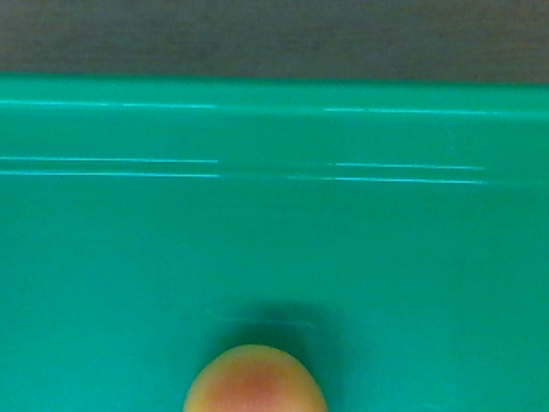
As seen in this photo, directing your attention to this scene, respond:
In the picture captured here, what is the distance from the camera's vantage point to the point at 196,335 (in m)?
0.45

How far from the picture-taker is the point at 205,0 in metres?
0.44

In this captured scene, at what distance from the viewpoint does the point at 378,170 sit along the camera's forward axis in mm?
444

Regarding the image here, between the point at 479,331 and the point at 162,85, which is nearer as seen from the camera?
the point at 162,85

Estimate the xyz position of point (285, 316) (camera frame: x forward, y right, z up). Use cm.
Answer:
(44.8, 0.5, -5.0)

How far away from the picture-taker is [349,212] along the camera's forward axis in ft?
1.46

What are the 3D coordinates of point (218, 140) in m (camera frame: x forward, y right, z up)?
(0.387, -0.022, 0.026)

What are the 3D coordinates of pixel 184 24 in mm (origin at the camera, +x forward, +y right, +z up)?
(445, -41, 83)

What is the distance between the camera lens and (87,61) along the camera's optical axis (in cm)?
44.5

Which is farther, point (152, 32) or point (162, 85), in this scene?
point (152, 32)

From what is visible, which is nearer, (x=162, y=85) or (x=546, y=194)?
(x=162, y=85)

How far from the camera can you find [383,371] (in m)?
0.45

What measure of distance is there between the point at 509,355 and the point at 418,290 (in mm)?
50

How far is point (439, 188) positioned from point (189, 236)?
0.12 meters

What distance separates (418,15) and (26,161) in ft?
0.63

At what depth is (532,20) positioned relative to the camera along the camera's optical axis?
447 millimetres

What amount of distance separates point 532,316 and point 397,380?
2.63 inches

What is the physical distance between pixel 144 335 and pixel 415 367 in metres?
0.12

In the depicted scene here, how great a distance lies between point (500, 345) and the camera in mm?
450

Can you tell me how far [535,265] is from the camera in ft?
1.47

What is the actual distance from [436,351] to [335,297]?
51mm
